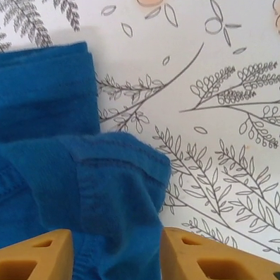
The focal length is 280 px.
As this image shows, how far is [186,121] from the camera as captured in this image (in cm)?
12.4

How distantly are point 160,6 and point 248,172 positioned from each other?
0.081 meters

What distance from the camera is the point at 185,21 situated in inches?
4.74

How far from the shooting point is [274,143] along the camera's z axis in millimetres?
121

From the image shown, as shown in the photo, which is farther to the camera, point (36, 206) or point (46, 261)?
point (36, 206)

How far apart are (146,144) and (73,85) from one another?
4.1cm

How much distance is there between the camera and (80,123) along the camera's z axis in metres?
0.122

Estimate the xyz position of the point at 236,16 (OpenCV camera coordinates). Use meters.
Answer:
(0.039, -0.051, 0.118)

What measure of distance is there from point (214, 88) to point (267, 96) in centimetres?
2.2

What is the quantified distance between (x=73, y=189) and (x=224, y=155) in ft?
0.218

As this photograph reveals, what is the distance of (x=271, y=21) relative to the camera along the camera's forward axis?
0.117m

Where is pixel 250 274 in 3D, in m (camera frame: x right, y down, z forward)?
(0.025, 0.031, 0.066)

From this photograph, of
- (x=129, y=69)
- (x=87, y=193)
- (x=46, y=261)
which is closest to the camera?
(x=46, y=261)

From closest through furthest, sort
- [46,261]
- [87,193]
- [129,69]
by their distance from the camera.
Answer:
[46,261] → [87,193] → [129,69]

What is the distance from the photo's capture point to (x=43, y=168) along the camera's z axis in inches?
4.06

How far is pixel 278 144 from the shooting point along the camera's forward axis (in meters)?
0.121

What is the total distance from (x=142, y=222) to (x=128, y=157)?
2.6 cm

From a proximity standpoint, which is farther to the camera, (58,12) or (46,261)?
(58,12)

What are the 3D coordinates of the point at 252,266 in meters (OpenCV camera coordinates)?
(0.027, 0.030, 0.069)

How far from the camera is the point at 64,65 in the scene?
0.117 meters

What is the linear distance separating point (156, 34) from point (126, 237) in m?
0.086

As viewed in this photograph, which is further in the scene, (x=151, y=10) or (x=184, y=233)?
(x=151, y=10)

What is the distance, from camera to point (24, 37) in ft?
0.422
